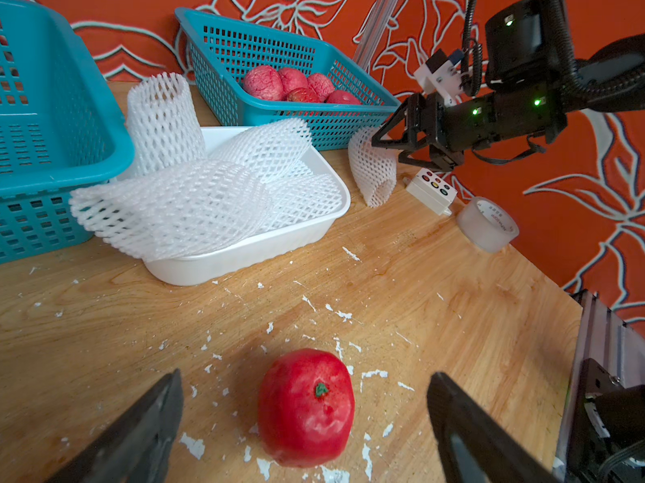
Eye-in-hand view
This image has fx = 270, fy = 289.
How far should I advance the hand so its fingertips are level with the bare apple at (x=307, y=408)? The bare apple at (x=307, y=408): 44 millimetres.
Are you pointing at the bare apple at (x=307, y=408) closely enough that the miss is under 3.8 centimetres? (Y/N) N
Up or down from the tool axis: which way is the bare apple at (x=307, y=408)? It's down in the gripper's frame.
